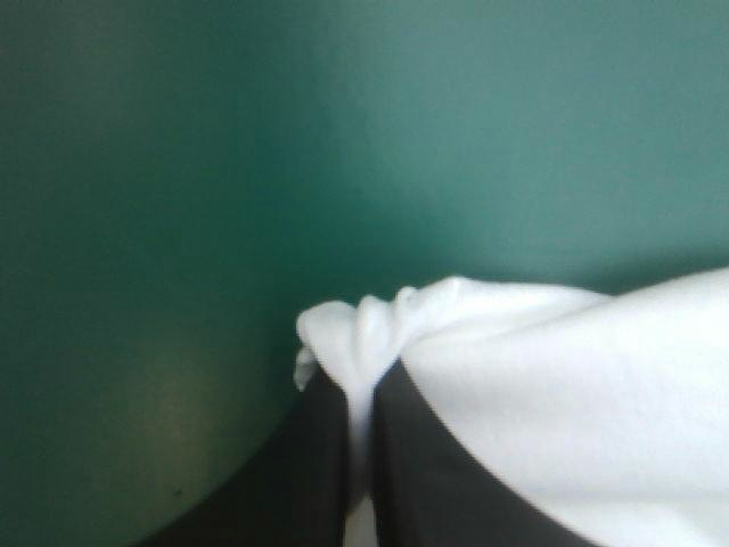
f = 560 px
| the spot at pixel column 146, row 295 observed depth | 16 centimeters |
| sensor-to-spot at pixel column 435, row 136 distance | 16 centimeters |
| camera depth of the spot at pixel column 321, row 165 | 16 centimeters |
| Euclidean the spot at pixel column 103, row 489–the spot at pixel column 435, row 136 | 14 centimeters |
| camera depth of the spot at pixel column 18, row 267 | 17 centimeters |
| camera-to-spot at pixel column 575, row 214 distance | 15 centimeters |
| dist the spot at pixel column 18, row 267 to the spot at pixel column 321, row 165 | 10 centimeters |
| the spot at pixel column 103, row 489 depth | 16 centimeters |
